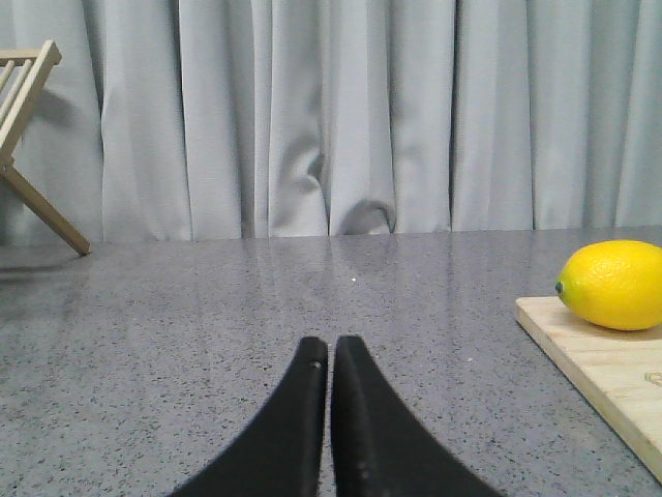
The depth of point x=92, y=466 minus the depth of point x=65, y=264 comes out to -14.4 inches.
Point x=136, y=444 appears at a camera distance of 11.2 inches.
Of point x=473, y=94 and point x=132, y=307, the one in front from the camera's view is point x=132, y=307.
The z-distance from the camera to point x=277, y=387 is 3.5 inches.
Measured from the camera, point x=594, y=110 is 28.3 inches away.
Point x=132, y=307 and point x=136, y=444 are 8.8 inches apart.
